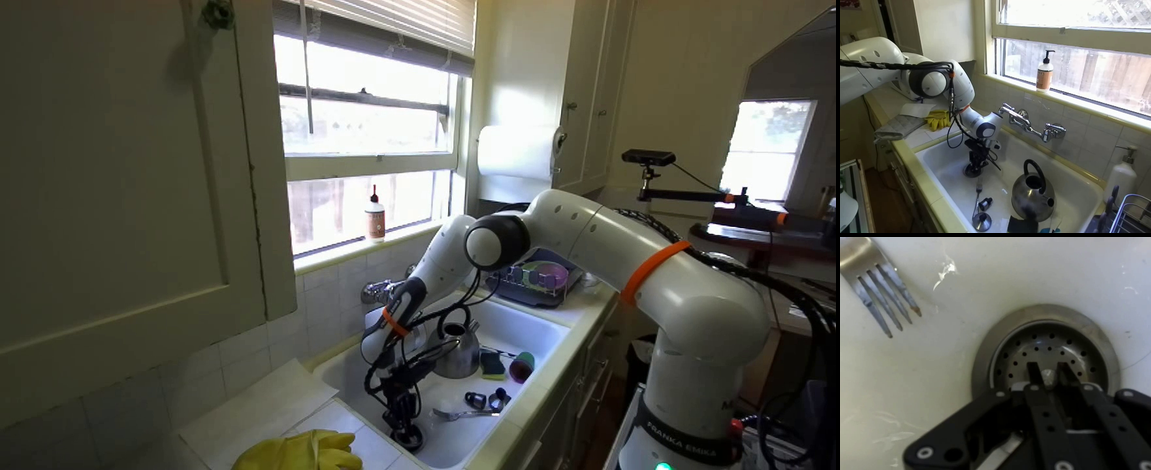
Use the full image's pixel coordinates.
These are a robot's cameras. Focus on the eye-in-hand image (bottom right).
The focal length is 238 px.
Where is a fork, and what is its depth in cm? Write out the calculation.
Position in the image: (864, 264)
Opposite edges: (854, 292), (892, 263)
Apparent span = √((892 - 854)² + (292 - 263)²) = 48 px
Actual span ≈ 2.8 cm
Depth = focal length · actual span / apparent span = 238 · 2.8 / 48 = 13.9 cm
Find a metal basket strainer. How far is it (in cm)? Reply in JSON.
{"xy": [1041, 357], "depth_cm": 17.1}
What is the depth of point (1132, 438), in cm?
8.2
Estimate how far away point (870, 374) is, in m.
0.14
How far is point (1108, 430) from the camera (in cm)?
8.8
